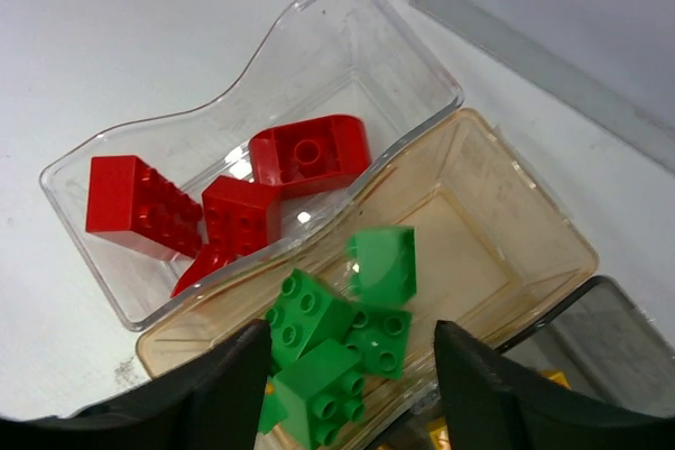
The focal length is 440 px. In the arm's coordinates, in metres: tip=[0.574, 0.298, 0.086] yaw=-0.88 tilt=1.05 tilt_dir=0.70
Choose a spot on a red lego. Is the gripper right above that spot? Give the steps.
Red lego: at (305, 157)
Spot straight below the gripper: (355, 335)
Error right in the picture ≈ -0.024 m
Error up in the picture ≈ 0.087 m
Picture right, in the arm's axes = (cos(yaw), sin(yaw)) = (cos(-0.88), sin(-0.88)) = (0.637, -0.771)
Picture up, in the arm's axes = (-sin(yaw), cos(yaw)) = (0.771, 0.637)
Move = error right × picture right + error up × picture up = -0.024 × (0.637, -0.771) + 0.087 × (0.771, 0.637) = (0.052, 0.074) m
Goal = tip + move = (0.574, 0.298) + (0.052, 0.074) = (0.626, 0.372) m
Length of the move = √(0.052² + 0.074²) = 0.090 m
Lined up (within 0.02 m)? 0.090 ≥ 0.02, so no
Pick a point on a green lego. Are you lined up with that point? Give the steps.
Green lego: at (317, 389)
Spot straight below the gripper: (355, 335)
Error right in the picture ≈ -0.014 m
Error up in the picture ≈ -0.022 m
Picture right, in the arm's axes = (cos(yaw), sin(yaw)) = (cos(-0.88), sin(-0.88)) = (0.637, -0.771)
Picture up, in the arm's axes = (-sin(yaw), cos(yaw)) = (0.771, 0.637)
Move = error right × picture right + error up × picture up = -0.014 × (0.637, -0.771) + (-0.022) × (0.771, 0.637) = (-0.026, -0.003) m
Goal = tip + move = (0.574, 0.298) + (-0.026, -0.003) = (0.548, 0.295) m
Length of the move = √((-0.026)² + (-0.003)²) = 0.026 m
Lined up (within 0.02 m)? 0.026 ≥ 0.02, so no
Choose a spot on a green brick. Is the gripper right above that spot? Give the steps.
Green brick: at (382, 281)
Spot straight below the gripper: (355, 335)
Error right in the picture ≈ 0.013 m
Error up in the picture ≈ 0.023 m
Picture right, in the arm's axes = (cos(yaw), sin(yaw)) = (cos(-0.88), sin(-0.88)) = (0.637, -0.771)
Picture up, in the arm's axes = (-sin(yaw), cos(yaw)) = (0.771, 0.637)
Move = error right × picture right + error up × picture up = 0.013 × (0.637, -0.771) + 0.023 × (0.771, 0.637) = (0.026, 0.005) m
Goal = tip + move = (0.574, 0.298) + (0.026, 0.005) = (0.600, 0.303) m
Length of the move = √(0.026² + 0.005²) = 0.026 m
Lined up (within 0.02 m)? 0.026 ≥ 0.02, so no
